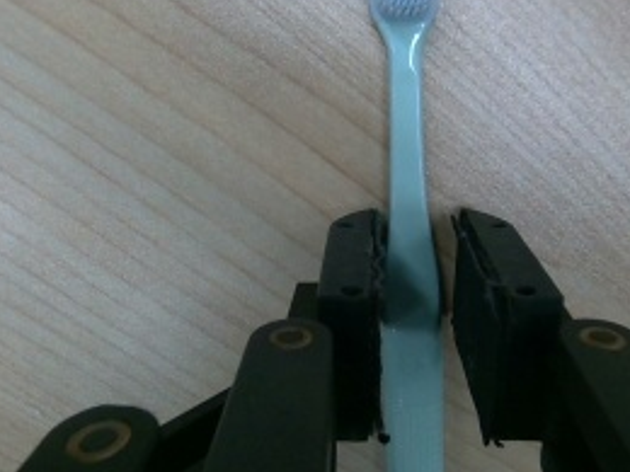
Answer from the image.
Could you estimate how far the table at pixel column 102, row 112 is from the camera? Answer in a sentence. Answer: By my estimate, the table at pixel column 102, row 112 is 10.5cm from the camera.
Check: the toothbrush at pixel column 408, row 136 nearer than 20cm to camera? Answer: yes
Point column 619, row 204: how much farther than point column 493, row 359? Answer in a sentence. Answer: Compared with point column 493, row 359, point column 619, row 204 is farther from the lens by 2.8cm.
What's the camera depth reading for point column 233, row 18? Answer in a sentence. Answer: Point column 233, row 18 lies at roughly 9.8cm from the camera.
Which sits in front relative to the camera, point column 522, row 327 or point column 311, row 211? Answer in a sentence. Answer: Point column 522, row 327 and point column 311, row 211 differ in depth, and the closer of them is point column 522, row 327.
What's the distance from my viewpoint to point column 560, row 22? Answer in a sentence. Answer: From the viewpoint of this photo, point column 560, row 22 is 9.2cm away.
